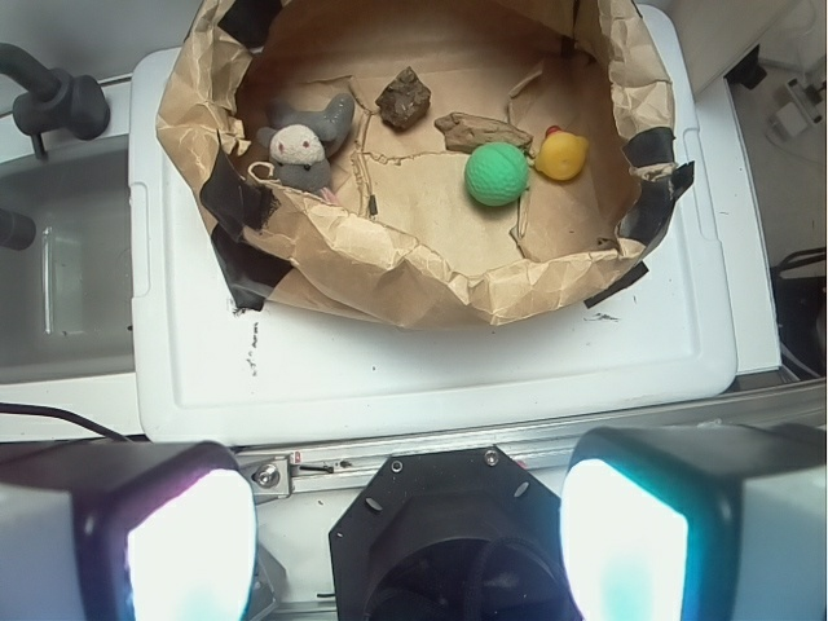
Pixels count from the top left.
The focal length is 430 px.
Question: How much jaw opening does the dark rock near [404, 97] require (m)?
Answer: about 0.037 m

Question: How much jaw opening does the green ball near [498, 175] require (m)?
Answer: about 0.040 m

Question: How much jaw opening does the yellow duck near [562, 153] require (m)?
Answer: about 0.030 m

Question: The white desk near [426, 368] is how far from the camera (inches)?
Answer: about 11.2 in

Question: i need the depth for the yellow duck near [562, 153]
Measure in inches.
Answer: about 10.7 in

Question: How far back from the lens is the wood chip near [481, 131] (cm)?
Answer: about 28.3 cm

